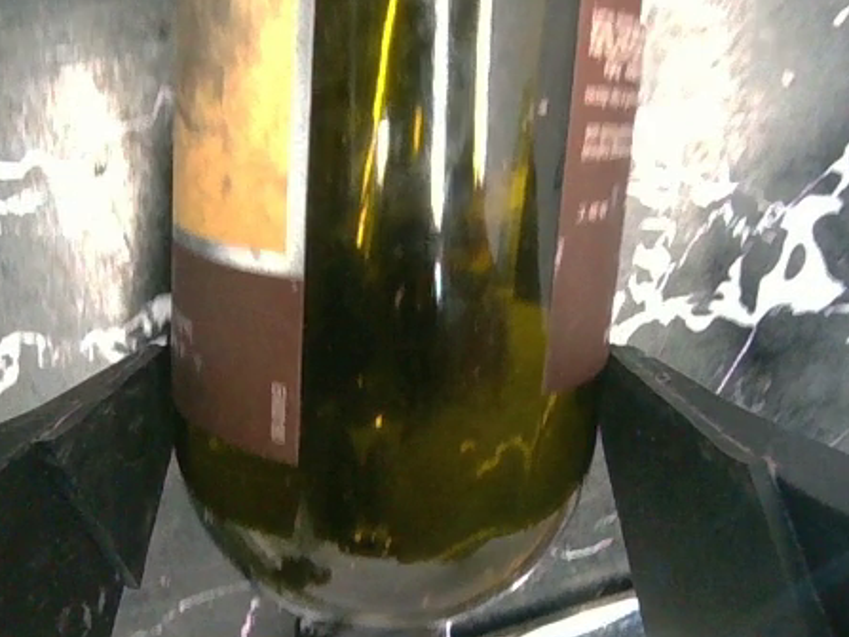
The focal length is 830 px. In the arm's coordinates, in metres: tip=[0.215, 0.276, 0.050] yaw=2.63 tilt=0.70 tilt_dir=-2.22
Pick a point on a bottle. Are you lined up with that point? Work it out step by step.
Bottle: at (390, 263)
Spot straight below the gripper: (387, 357)
Gap right in the image ≈ -0.005 m
Gap up in the image ≈ 0.025 m
Image right, in the arm's axes = (cos(yaw), sin(yaw)) = (cos(2.63), sin(2.63)) = (-0.872, 0.490)
Image up, in the arm's axes = (-sin(yaw), cos(yaw)) = (-0.490, -0.872)
Move = gap right × image right + gap up × image up = -0.005 × (-0.872, 0.490) + 0.025 × (-0.490, -0.872) = (-0.008, -0.024) m
Target = tip + move = (0.215, 0.276) + (-0.008, -0.024) = (0.207, 0.252) m
Length of the move = √((-0.008)² + (-0.024)²) = 0.025 m
Lined up (within 0.02 m)? 0.025 ≥ 0.02, so no
